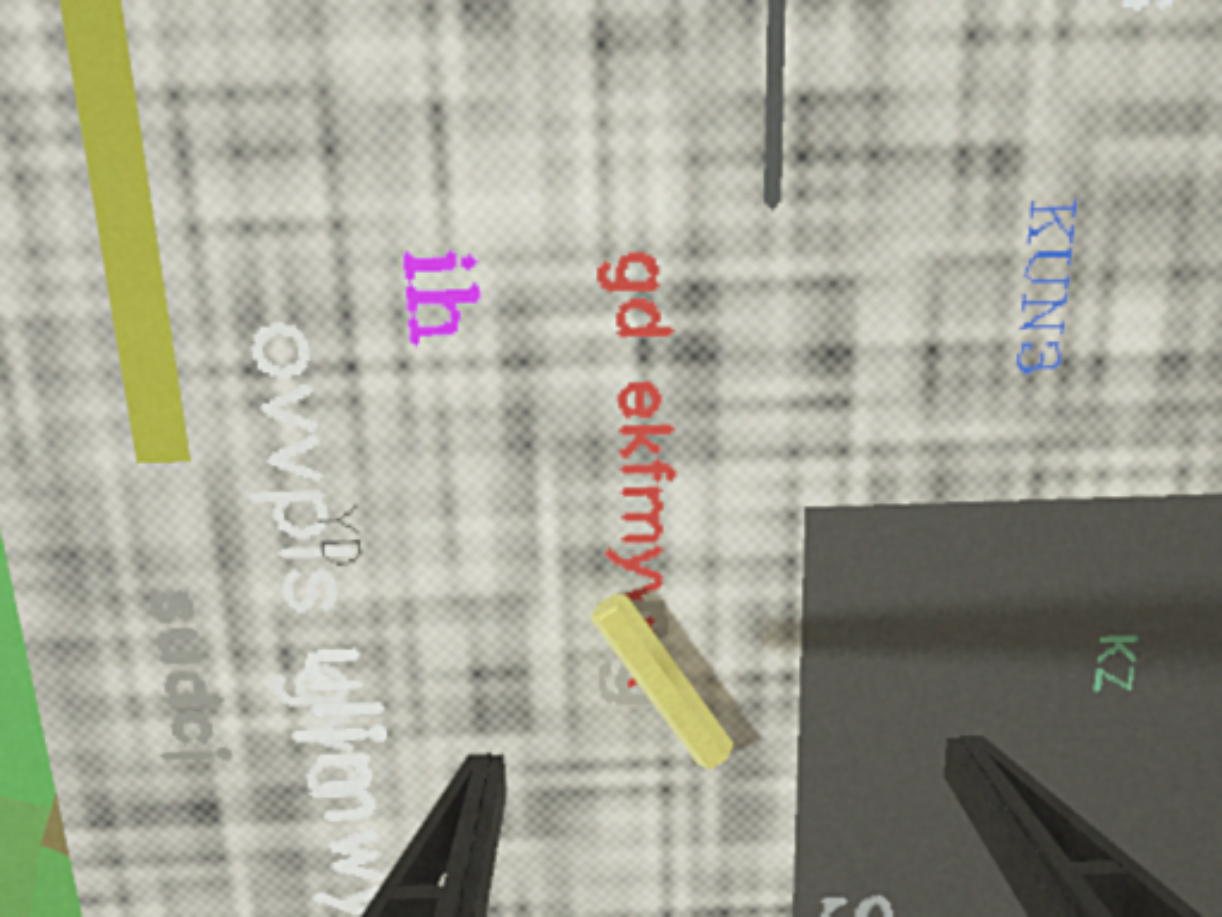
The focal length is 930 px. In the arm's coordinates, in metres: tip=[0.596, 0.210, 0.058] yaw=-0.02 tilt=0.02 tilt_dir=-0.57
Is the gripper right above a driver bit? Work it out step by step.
Driver bit: at (662, 681)
Where the gripper would land: (691, 628)
Offset right in the image ≈ -0.006 m
Offset up in the image ≈ -0.006 m
Image right, in the arm's axes = (cos(yaw), sin(yaw)) = (cos(-0.02), sin(-0.02)) = (1.000, -0.020)
Image up, in the arm's axes = (-sin(yaw), cos(yaw)) = (0.020, 1.000)
Move = offset right * image right + offset up * image up = -0.006 * (1.000, -0.020) + (-0.006) * (0.020, 1.000) = (-0.006, -0.006) m
Goal = tip + move = (0.596, 0.210) + (-0.006, -0.006) = (0.590, 0.204) m
Distance to move = sqrt((-0.006)^2 + (-0.006)^2) = 0.008 m
Lined up (within 0.02 m)? 0.008 < 0.02, so yes
